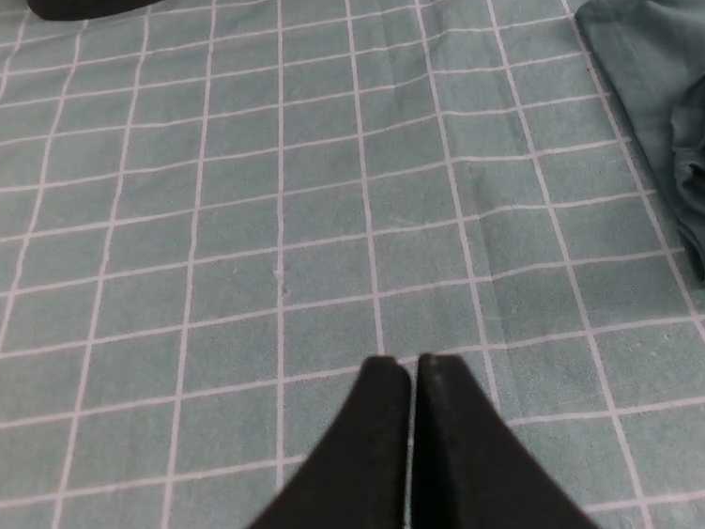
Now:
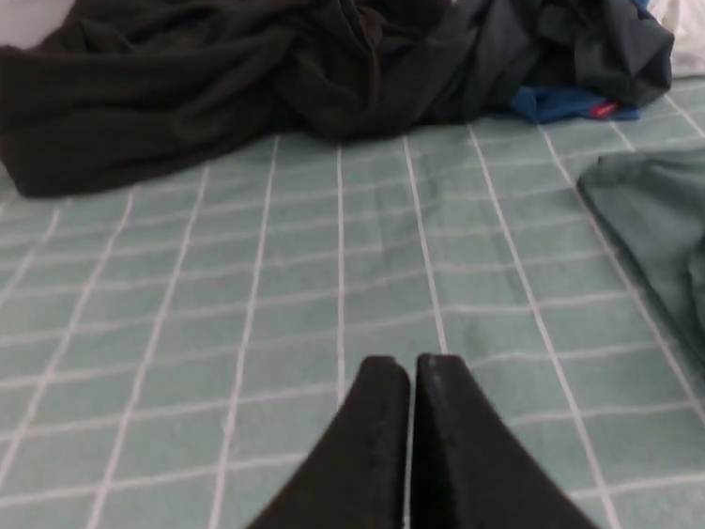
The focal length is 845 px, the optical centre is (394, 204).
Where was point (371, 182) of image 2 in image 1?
[378, 9]
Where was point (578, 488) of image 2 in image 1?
[569, 329]
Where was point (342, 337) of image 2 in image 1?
[366, 187]
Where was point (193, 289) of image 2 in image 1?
[226, 132]
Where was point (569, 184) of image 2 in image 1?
[568, 15]
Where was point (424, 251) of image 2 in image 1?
[434, 93]
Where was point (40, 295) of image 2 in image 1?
[85, 136]
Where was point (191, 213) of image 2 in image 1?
[208, 43]
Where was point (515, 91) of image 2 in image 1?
out of view
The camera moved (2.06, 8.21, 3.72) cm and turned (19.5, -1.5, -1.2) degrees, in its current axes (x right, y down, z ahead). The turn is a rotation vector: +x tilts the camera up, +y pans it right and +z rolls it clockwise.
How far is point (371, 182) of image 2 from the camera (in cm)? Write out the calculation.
Match in image 1: (378, 9)
Lens distortion: small
Without the rotation = (378, 9) rotated by (-19.5, 1.5, 1.2) degrees = (401, 300)
Disparity in y = 300 - 182 = 118 px
Pixels from centre = 300 - 204 = 96 px
Depth = (focal length * move down - pixels from centre * move ahead) / disparity = (845 * 8.21 - 96 * 3.72) / 118 = (6937.45 - 357.12) / 118 = 6580.33 / 118 = 55.8 cm
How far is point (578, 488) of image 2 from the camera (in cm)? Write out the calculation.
Match in image 1: (569, 329)
Lens distortion: small
Without the rotation = (569, 329) rotated by (-19.5, 1.5, 1.2) degrees = (609, 658)
Disparity in y = 658 - 488 = 170 px
Pixels from centre = 658 - 204 = 454 px
Depth = (focal length * move down - pixels from centre * move ahead) / disparity = (845 * 8.21 - 454 * 3.72) / 170 = (6937.45 - 1688.88) / 170 = 5248.57 / 170 = 30.9 cm
